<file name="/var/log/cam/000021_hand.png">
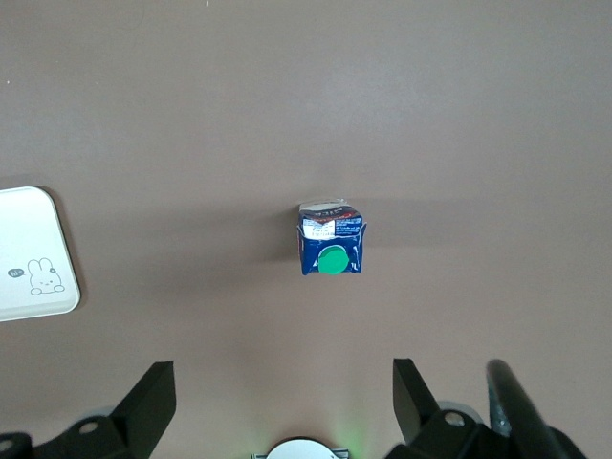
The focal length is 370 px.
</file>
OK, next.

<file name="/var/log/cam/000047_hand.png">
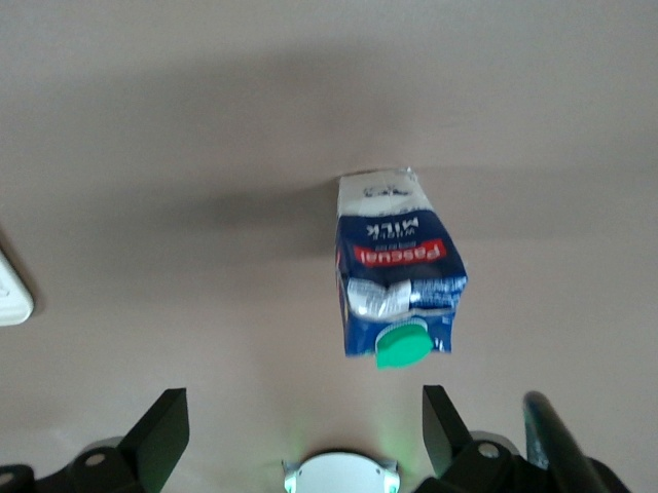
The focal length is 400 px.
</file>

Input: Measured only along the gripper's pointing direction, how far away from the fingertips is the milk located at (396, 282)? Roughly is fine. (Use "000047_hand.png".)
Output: 62 millimetres.
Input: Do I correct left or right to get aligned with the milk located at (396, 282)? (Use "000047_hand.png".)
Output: Right.
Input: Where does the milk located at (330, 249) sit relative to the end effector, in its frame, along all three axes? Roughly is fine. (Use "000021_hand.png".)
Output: 37 millimetres right, then 12 millimetres up, then 242 millimetres forward.
